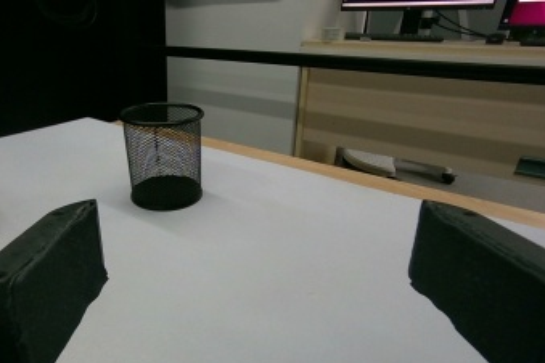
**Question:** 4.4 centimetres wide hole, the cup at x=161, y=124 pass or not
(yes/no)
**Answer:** No.

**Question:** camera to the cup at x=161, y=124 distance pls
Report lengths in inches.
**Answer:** 13.1 inches.

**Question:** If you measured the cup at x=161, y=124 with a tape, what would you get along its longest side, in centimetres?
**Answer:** I'd put the cup at x=161, y=124 at 12.3 centimetres.

